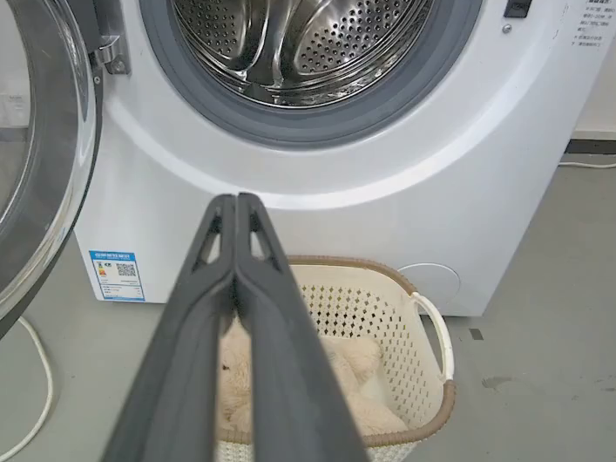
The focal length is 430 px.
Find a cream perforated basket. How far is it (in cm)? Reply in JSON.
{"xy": [361, 295], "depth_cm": 60.1}
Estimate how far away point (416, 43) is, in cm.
46.2
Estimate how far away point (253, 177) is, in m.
0.546
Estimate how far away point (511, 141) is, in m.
0.472
